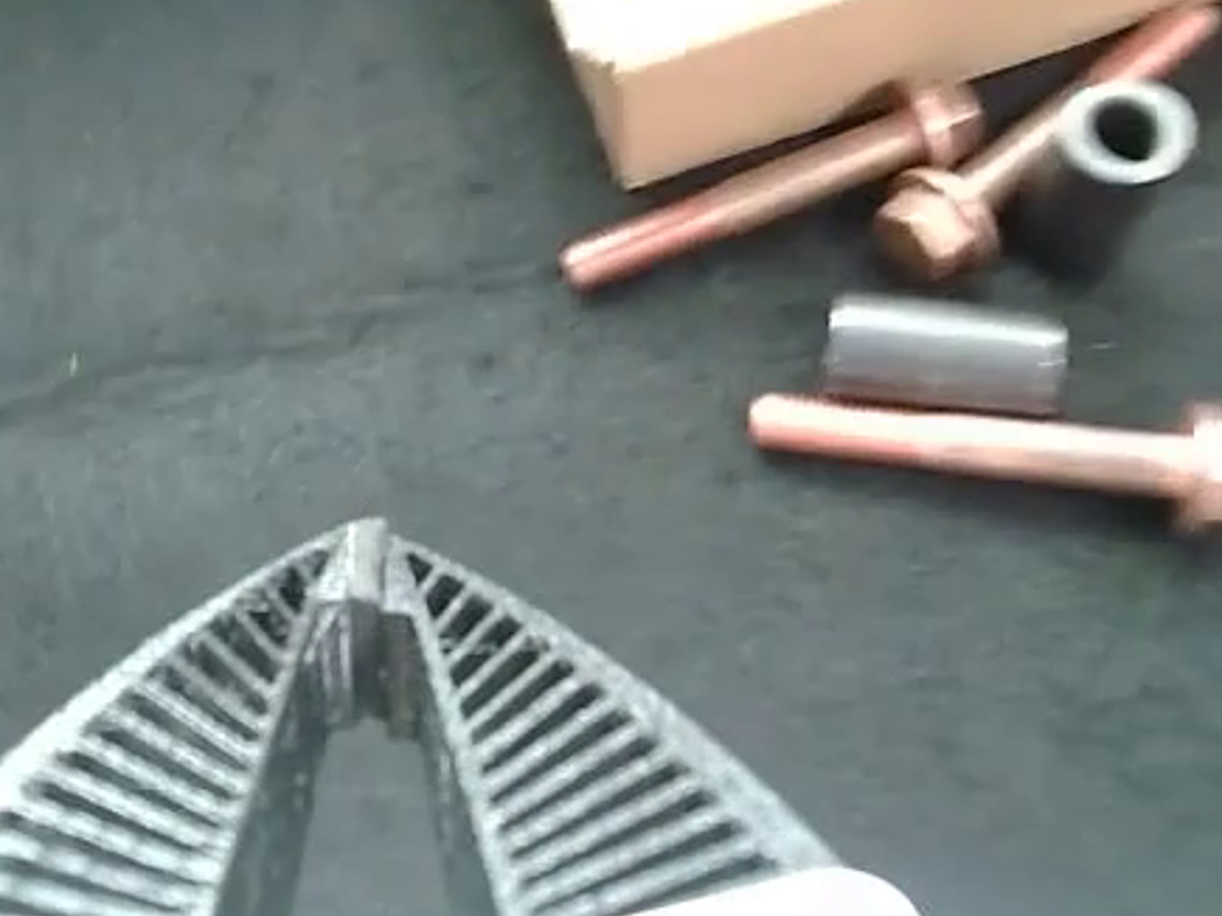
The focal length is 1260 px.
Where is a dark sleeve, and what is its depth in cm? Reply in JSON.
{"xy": [945, 352], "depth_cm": 19.6}
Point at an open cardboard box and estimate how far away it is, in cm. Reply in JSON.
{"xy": [785, 29], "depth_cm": 20.3}
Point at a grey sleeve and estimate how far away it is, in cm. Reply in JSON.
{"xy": [1127, 136], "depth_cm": 19.8}
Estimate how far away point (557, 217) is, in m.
0.235
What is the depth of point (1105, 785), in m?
0.181
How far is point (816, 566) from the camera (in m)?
0.200
